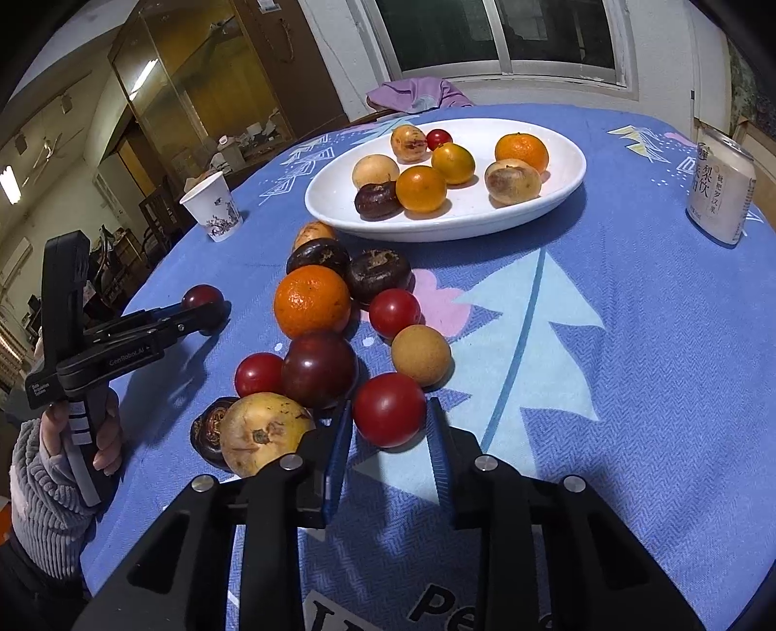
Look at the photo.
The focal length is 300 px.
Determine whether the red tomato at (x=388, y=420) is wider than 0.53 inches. yes
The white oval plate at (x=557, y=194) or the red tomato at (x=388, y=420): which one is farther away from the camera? the white oval plate
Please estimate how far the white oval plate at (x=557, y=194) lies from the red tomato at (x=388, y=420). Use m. approximately 0.16 metres
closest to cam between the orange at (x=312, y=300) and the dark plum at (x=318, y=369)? the dark plum
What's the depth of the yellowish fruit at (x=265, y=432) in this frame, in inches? approximately 4 inches
